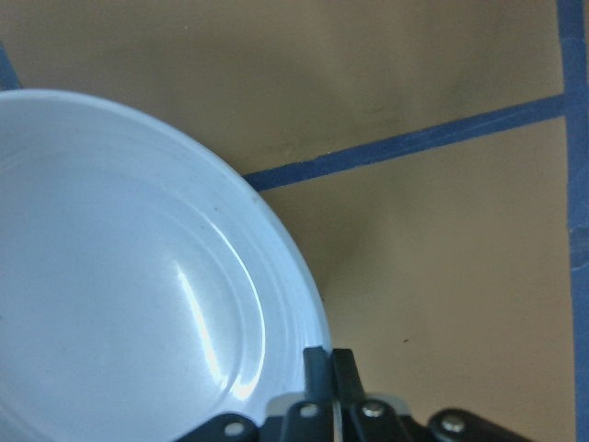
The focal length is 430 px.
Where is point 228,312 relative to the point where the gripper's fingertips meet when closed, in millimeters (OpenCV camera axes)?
(-44, -13, 46)

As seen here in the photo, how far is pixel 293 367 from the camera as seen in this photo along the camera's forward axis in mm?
193

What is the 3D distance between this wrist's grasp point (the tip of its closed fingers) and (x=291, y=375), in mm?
38

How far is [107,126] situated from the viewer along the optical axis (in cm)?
17.2

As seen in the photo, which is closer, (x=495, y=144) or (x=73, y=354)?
(x=495, y=144)

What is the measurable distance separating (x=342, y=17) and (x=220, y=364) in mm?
170

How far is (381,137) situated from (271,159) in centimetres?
5.2

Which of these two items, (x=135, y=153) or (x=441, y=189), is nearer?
(x=135, y=153)

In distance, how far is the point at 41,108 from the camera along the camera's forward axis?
16.4 cm

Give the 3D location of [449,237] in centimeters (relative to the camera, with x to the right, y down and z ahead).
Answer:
(7.6, 0.8, 21.2)

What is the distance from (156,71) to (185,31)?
22 mm

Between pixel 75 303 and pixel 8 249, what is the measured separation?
0.128 feet

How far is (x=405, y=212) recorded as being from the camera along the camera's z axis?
0.684 ft

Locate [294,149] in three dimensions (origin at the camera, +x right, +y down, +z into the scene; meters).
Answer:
(-0.001, -0.033, 0.200)

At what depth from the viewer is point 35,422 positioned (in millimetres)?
218

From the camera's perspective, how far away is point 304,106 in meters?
0.193

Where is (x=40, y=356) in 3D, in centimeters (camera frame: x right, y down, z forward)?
(-12.9, 6.8, 21.4)

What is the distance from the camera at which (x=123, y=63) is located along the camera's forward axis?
0.625 feet

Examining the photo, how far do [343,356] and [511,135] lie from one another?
12.5cm

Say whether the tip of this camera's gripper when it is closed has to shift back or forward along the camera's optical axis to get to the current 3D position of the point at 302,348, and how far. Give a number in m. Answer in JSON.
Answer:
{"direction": "forward", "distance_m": 0.027}

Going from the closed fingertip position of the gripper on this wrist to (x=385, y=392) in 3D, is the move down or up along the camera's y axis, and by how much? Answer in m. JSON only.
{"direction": "down", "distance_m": 0.043}

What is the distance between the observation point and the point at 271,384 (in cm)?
20.1

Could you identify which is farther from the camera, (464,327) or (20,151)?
(464,327)

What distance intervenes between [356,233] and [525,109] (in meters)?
0.094

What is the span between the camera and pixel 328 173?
0.668 ft
